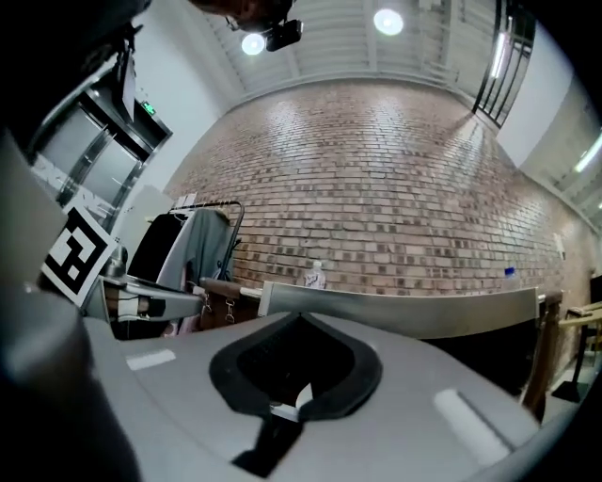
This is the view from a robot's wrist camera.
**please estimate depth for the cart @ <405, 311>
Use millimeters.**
It's about 204 millimeters away.

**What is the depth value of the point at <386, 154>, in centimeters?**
Estimated at 94.3 centimeters.

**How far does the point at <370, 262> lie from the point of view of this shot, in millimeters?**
The point at <370, 262> sits about 702 millimeters away.

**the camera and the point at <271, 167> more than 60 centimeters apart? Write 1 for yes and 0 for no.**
1

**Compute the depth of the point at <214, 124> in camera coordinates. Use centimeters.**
Roughly 254.4 centimeters.

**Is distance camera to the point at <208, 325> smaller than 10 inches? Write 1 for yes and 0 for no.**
0

